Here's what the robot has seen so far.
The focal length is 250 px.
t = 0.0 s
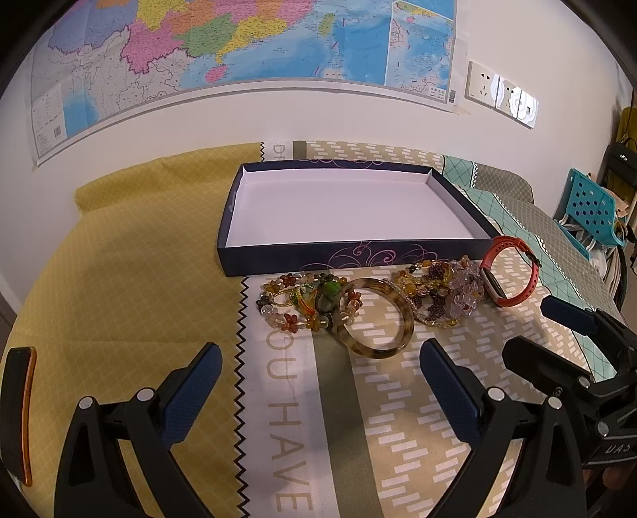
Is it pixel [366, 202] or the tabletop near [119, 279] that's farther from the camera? Pixel [366, 202]
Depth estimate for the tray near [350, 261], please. Around 209 millimetres
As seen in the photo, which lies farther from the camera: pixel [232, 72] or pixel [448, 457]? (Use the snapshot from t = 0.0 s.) Pixel [232, 72]
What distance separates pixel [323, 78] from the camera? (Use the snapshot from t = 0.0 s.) Around 300 millimetres
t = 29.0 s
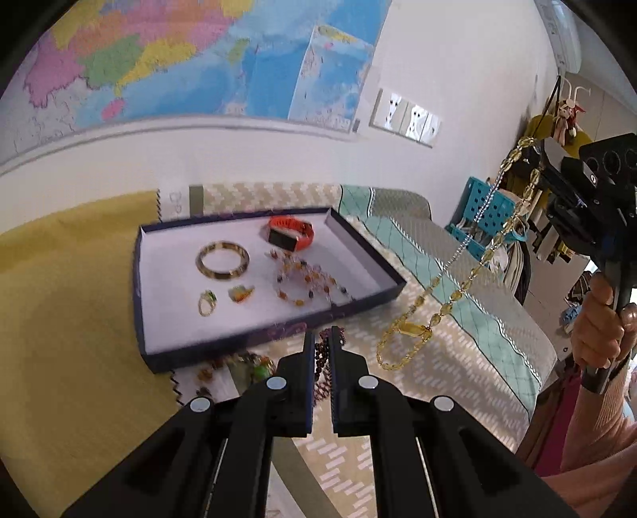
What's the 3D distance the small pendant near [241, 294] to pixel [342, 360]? Around 180 millimetres
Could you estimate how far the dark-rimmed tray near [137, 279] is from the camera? Around 191 millimetres
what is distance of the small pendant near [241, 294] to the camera Around 245 millimetres
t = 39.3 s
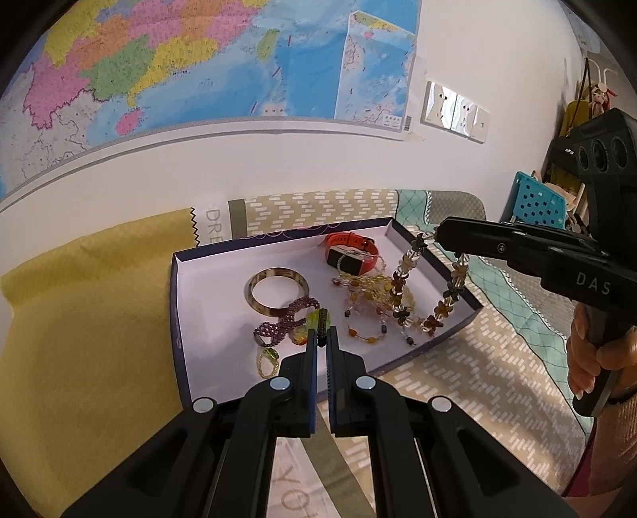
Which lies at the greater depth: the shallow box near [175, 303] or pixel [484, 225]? The shallow box near [175, 303]
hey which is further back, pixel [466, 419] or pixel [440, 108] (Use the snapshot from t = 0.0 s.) Pixel [440, 108]
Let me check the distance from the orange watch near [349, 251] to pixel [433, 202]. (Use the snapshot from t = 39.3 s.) Around 315 millimetres
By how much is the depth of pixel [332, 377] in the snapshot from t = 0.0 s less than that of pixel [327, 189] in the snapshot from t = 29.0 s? 314 millimetres
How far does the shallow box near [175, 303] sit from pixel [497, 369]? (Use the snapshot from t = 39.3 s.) Around 334 millimetres
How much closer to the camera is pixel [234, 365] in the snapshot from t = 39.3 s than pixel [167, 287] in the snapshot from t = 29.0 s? 42 millimetres
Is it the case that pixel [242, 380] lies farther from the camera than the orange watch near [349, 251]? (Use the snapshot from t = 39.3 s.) No
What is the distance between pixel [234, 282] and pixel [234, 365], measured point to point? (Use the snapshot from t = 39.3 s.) Around 94 millimetres
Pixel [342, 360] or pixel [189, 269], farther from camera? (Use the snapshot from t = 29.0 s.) Pixel [189, 269]
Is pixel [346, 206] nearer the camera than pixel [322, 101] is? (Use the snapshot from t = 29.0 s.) No
